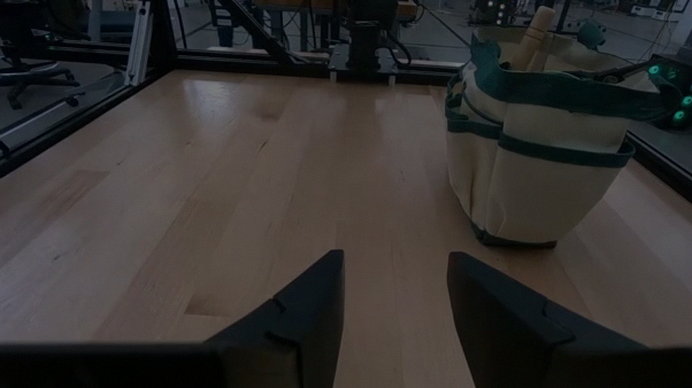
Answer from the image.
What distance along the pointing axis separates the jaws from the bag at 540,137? About 155 mm
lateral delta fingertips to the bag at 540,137 Right: 106 mm
